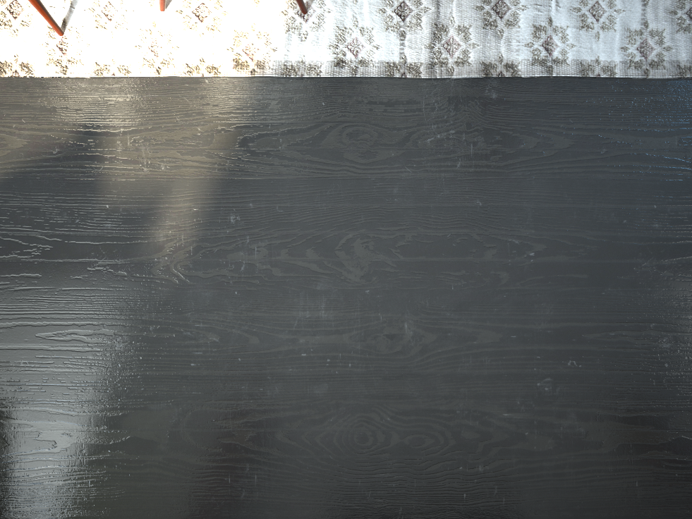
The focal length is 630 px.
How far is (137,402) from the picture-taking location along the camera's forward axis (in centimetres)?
171

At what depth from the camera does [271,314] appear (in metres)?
1.71

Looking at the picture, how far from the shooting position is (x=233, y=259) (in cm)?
171

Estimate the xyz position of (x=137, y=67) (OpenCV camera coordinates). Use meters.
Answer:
(-0.57, -0.53, 1.71)

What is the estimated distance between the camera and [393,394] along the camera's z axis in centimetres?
171

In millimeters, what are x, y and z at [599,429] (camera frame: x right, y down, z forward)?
(695, 466, 1718)

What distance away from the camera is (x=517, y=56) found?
1.71 metres

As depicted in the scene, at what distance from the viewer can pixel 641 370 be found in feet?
5.64

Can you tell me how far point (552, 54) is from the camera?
171 centimetres

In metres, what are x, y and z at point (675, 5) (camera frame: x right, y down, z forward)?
(0.90, -0.69, 1.71)

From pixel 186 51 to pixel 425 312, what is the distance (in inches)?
38.1

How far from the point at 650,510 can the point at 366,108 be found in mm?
1350

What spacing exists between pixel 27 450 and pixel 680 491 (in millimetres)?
1792

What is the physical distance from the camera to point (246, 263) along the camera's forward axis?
171 centimetres

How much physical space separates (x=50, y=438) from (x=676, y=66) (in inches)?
78.4

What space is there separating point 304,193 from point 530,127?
64cm

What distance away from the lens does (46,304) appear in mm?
1708

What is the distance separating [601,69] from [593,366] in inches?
31.9
